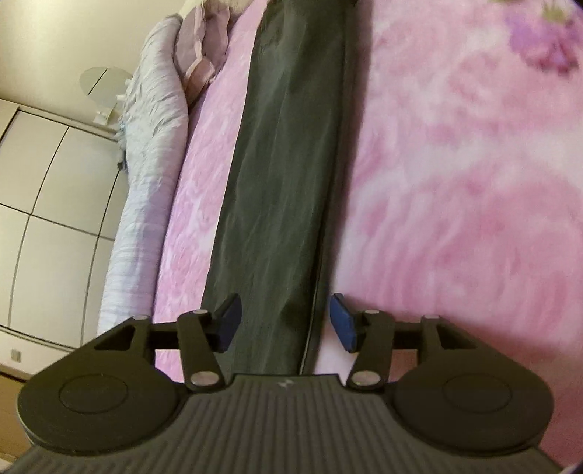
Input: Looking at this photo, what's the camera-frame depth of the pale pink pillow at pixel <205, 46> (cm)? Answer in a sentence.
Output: In camera coordinates, the pale pink pillow at pixel <205, 46> has a depth of 77.1 centimeters.
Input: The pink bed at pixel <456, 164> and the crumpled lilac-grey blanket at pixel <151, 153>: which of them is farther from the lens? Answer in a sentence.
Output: Seen from the camera, of the pink bed at pixel <456, 164> and the crumpled lilac-grey blanket at pixel <151, 153> the further one is the crumpled lilac-grey blanket.
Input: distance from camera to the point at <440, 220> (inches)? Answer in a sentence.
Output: From the viewpoint of this photo, the point at <440, 220> is 4.8 inches away.
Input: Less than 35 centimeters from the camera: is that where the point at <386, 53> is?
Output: yes
